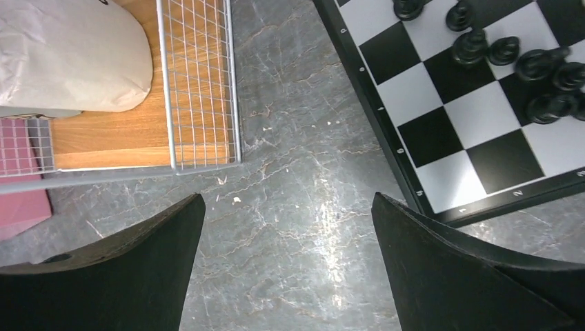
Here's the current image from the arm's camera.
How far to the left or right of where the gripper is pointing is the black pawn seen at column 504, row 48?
Around 12.5 cm to the right.
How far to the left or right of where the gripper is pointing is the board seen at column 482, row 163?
Around 12.2 cm to the right.
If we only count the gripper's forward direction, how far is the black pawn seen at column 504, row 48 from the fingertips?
Approx. 7.6 cm.
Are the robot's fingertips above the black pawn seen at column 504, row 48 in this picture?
No.
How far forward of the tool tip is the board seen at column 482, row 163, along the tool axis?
About 3.6 cm, forward only.
